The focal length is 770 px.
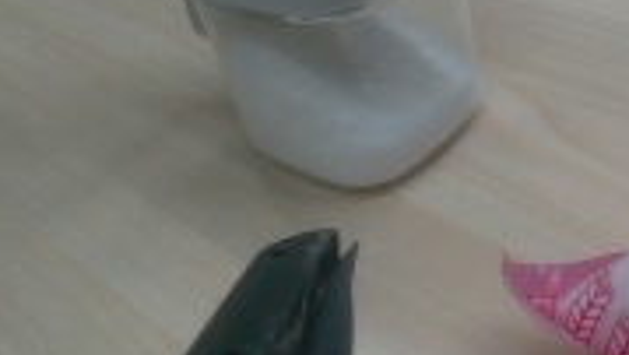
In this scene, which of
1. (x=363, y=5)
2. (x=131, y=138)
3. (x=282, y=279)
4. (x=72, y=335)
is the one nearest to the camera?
(x=282, y=279)

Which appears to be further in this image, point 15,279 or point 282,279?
point 15,279

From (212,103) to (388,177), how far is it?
0.333ft

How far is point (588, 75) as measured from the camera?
282mm

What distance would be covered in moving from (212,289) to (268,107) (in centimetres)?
6.2

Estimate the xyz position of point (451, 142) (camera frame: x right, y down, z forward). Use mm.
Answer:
(50, -13, 271)

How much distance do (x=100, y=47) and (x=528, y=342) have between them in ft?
0.89

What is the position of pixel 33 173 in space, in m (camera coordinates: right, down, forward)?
(-0.106, 0.000, 0.320)

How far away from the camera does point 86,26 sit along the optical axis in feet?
1.35

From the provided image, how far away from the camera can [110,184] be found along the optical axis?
302mm

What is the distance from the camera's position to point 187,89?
1.124 feet

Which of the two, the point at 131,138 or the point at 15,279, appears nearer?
the point at 15,279

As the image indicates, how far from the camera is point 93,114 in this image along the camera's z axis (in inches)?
13.59

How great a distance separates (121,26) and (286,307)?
1.133 ft

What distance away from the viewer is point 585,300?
0.555 ft

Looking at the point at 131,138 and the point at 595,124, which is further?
the point at 131,138

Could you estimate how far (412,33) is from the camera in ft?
0.78

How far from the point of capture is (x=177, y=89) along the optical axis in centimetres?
34.5

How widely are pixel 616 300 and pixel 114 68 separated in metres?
0.27

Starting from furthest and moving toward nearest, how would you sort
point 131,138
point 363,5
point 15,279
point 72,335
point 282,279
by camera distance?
point 131,138, point 15,279, point 72,335, point 363,5, point 282,279

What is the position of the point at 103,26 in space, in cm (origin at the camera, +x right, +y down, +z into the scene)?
(-10.1, -7.4, 40.8)

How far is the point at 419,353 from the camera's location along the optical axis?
0.20 metres

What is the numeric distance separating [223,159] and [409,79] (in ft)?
0.28
